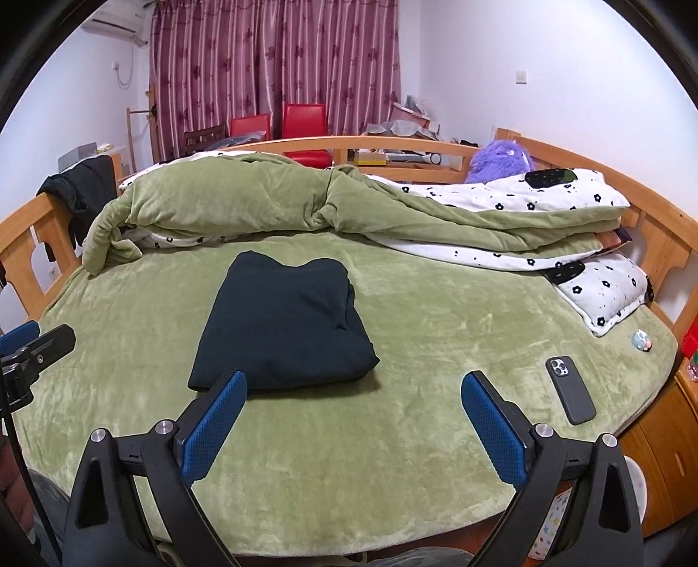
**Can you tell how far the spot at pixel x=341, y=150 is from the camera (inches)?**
Approximately 40.9 inches

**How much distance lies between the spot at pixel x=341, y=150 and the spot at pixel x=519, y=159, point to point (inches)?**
Approximately 32.2 inches

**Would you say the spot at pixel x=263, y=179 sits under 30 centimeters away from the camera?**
No

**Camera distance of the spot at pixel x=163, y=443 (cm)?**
Approximately 5.9 centimeters

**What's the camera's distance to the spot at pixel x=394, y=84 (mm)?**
Approximately 1916 millimeters

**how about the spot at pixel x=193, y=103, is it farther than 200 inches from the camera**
No

